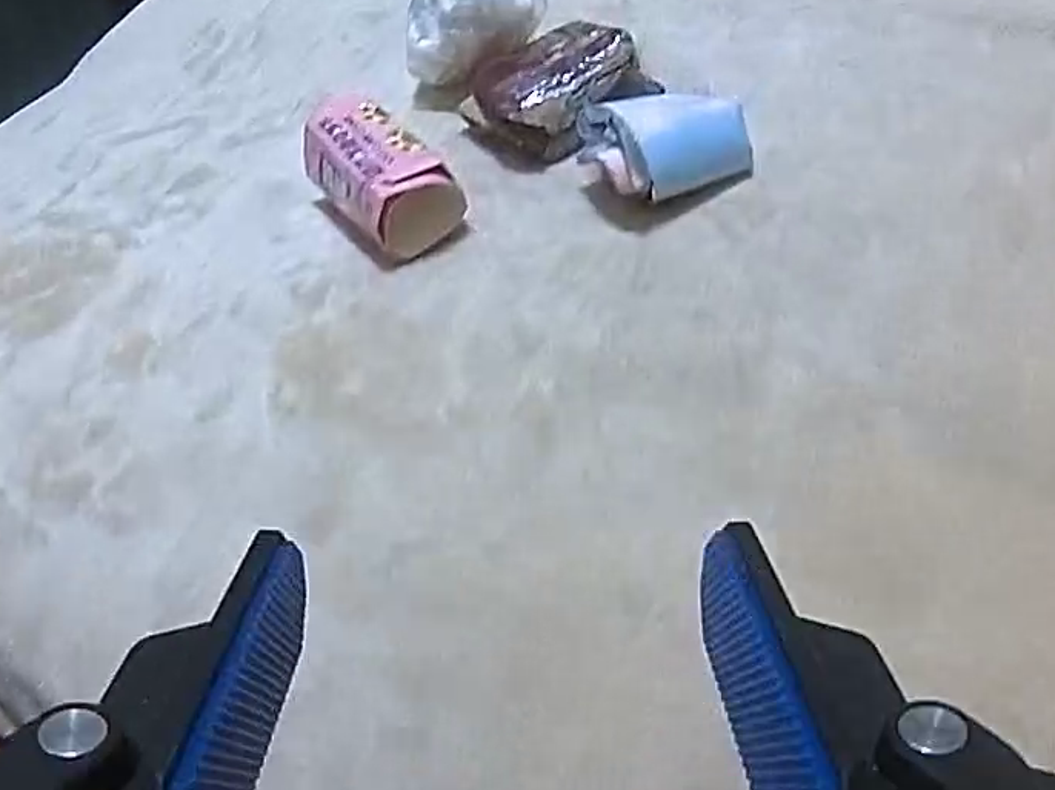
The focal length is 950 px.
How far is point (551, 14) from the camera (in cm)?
39.0
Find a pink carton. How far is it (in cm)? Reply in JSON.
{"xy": [365, 157], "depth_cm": 29.7}
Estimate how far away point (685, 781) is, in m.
0.169
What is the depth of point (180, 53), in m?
0.493
